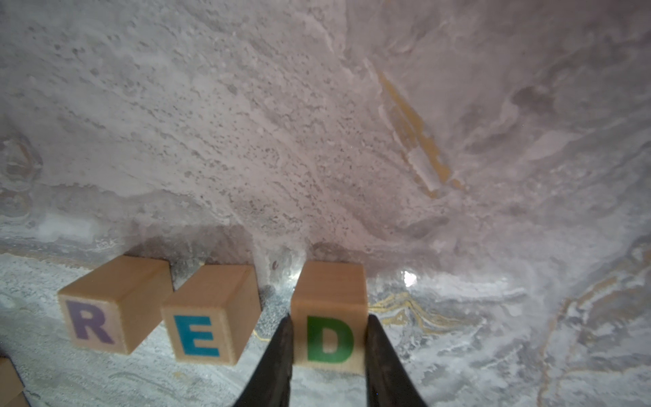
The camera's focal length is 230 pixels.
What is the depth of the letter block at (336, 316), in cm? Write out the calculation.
Real size ≈ 2.9 cm
Edges: (291, 314), (367, 319)
Apparent size = √((367 - 291)² + (319 - 314)²) = 76 px
Depth = focal length · real size / apparent size = 230 · 2.9 / 76 = 8.8 cm
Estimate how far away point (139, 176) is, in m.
0.112
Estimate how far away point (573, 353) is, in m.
0.112
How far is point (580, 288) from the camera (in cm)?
10.2
